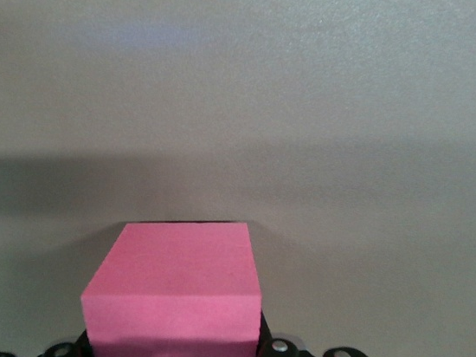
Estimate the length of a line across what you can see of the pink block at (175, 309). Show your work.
True size ~ 5.9 cm
Edges: (83, 309), (260, 309)
Size in pixels = 260 - 83 = 177 px
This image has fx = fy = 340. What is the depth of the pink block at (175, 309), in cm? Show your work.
Distance from the camera = focal length * true size / size in pixels = 340 * 5.9 / 177 = 11.3 cm
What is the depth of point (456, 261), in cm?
17.9
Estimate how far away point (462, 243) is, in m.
0.17
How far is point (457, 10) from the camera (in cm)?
14.6
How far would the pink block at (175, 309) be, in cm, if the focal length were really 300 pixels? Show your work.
Distance from the camera = focal length * true size / size in pixels = 300 * 5.9 / 177 = 10.0 cm
